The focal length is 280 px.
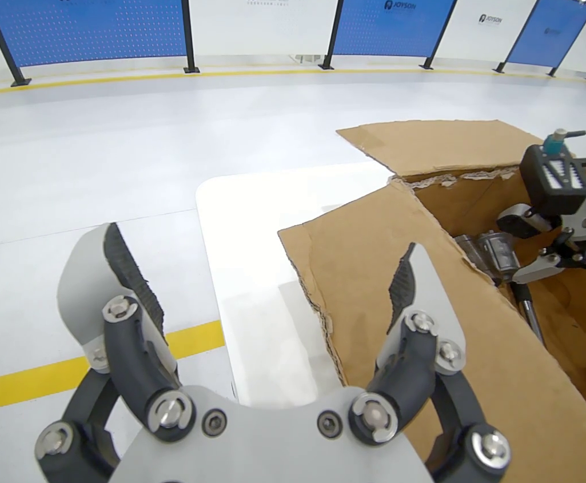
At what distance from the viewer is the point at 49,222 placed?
1.11 meters

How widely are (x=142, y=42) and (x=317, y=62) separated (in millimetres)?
1766

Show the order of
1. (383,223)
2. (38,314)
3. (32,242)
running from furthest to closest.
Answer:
(32,242), (38,314), (383,223)

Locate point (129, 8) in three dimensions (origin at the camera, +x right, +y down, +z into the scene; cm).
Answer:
(-126.6, -182.2, 187.4)

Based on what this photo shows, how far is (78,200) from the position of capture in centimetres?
120.9

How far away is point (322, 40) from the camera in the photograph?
271.8 centimetres

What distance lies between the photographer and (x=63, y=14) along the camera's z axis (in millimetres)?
1708

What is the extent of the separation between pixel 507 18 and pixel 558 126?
1.80 m

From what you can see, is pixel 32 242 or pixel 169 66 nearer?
pixel 32 242

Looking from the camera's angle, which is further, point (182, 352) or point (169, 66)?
point (169, 66)

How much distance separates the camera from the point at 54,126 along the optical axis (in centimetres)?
155.2

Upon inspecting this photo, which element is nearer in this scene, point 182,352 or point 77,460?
point 77,460

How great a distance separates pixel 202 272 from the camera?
42.97 inches

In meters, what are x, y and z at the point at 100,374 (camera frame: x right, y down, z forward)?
(-0.055, 0.038, 0.073)

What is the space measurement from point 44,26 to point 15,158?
1.25m

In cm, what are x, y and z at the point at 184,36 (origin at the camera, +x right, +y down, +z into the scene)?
(-93.4, -178.1, 218.3)

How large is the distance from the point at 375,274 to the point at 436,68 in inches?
178.13

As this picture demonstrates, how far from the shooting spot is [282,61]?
2.72 metres

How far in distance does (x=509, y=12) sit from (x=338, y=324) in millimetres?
5283

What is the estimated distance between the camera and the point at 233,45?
240.2 centimetres

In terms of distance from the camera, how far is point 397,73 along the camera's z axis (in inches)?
124.46

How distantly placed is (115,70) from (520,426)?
9.964 ft

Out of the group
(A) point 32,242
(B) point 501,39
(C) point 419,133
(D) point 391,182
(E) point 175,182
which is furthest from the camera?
(B) point 501,39
